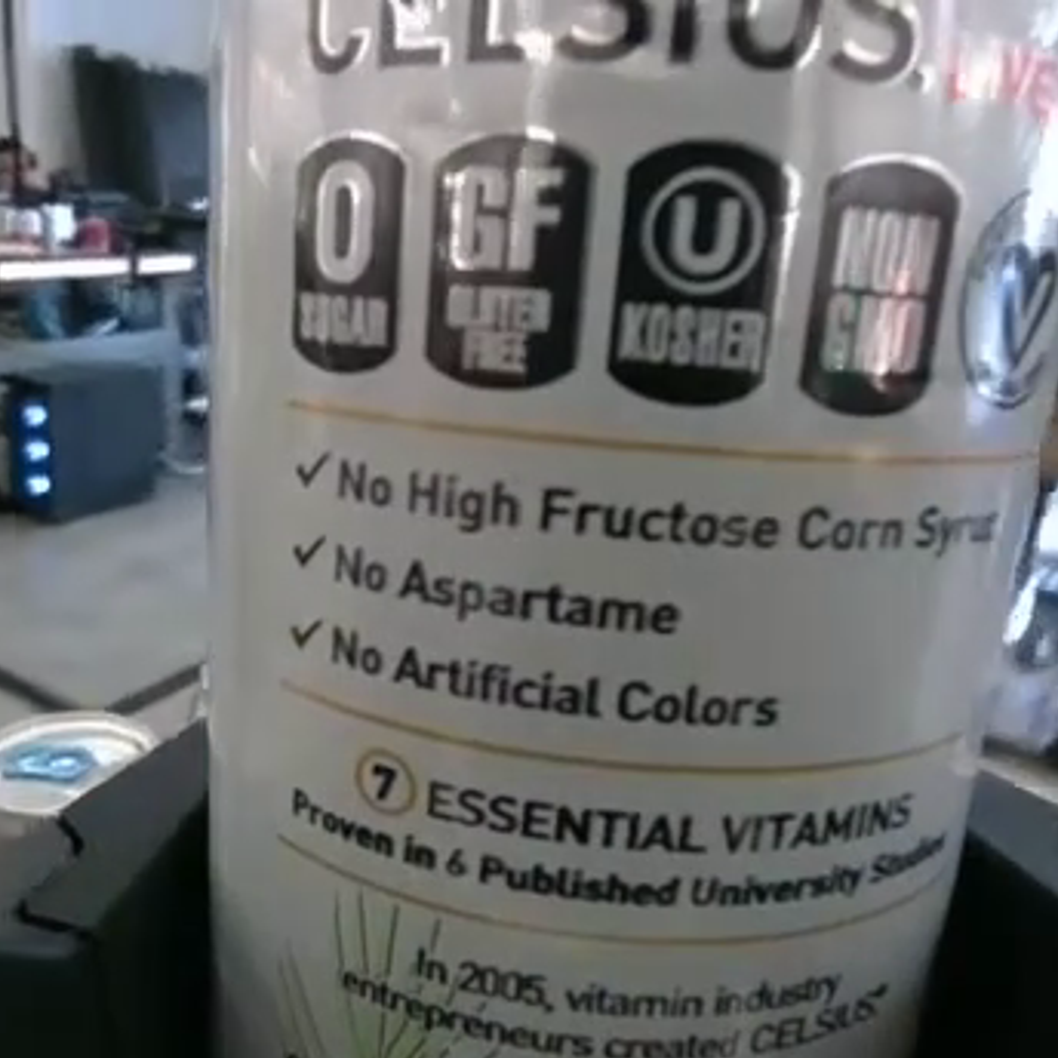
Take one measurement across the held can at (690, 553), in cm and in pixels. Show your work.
Actual span ~ 5.1 cm
Endpoints: (216, 553), (1019, 553)
Apparent span = 1019 - 216 = 803 px
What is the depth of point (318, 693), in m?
0.06
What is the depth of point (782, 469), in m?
0.05
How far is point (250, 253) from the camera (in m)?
0.06
